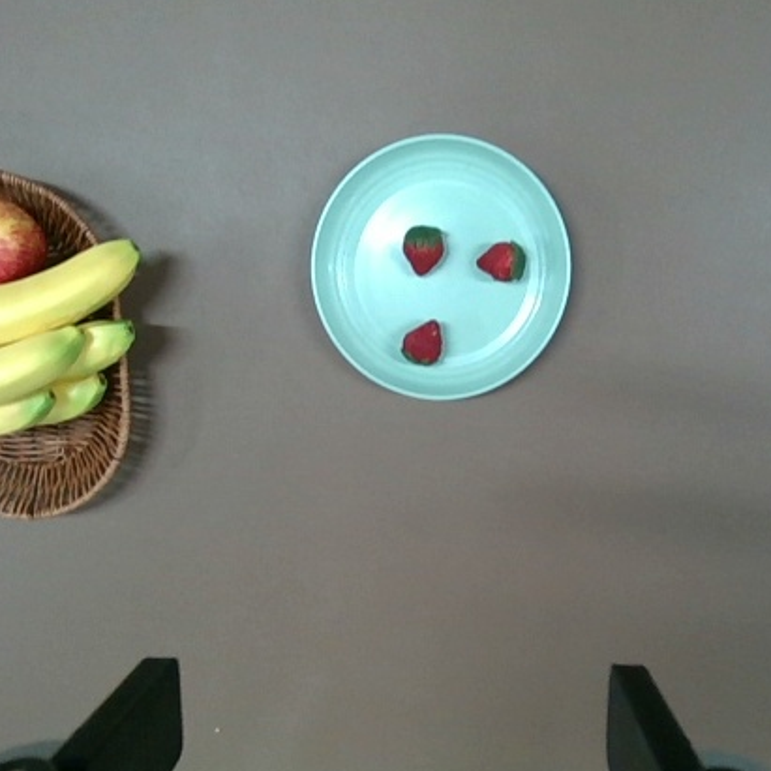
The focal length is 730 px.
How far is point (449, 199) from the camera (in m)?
0.563
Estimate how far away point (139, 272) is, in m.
0.590
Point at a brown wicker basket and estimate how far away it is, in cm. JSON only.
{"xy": [21, 479], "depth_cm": 61.8}
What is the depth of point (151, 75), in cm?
55.6
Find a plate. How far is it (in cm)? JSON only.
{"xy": [361, 256], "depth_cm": 57.3}
